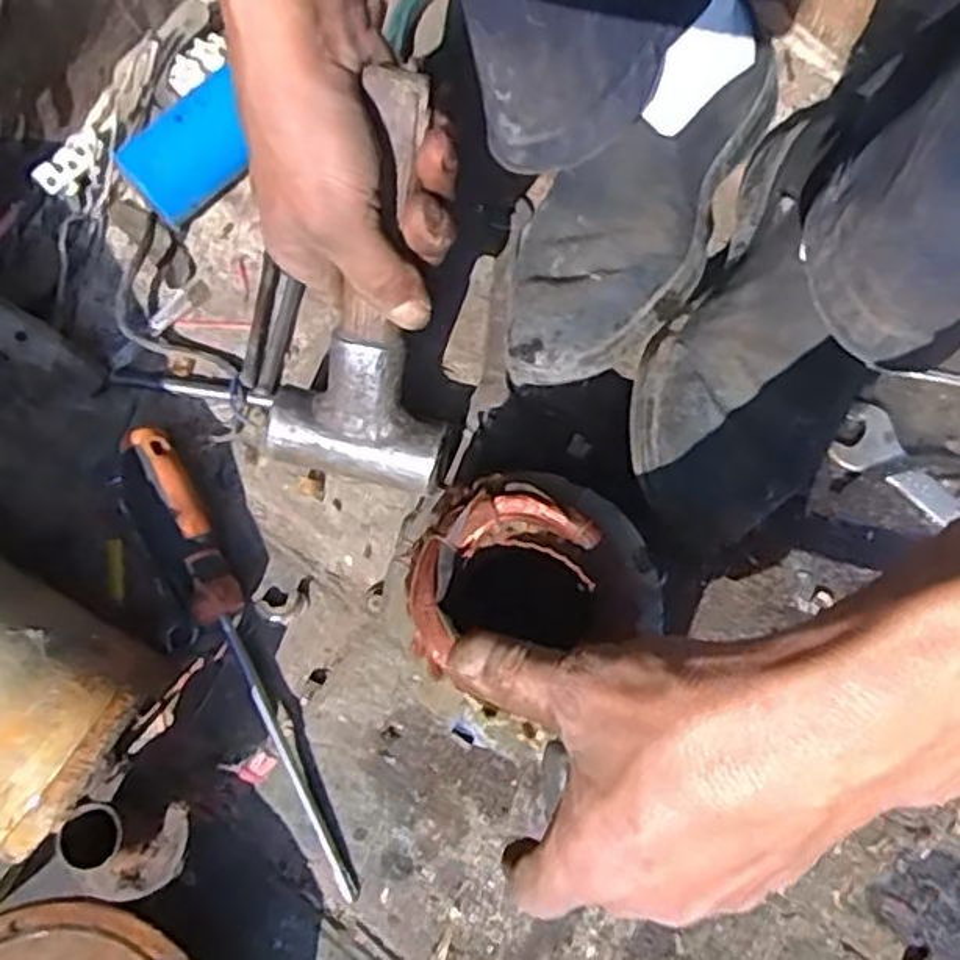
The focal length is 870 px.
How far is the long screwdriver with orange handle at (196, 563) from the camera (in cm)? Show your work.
Endpoints: (131, 435), (359, 895)
True size ≈ 25.4 cm
Apparent size = sqrt((359 - 131)^2 + (895 - 435)^2) = 513 px
Distance from the camera = focal length * true size / apparent size = 870 * 25.4 / 513 = 43.1 cm
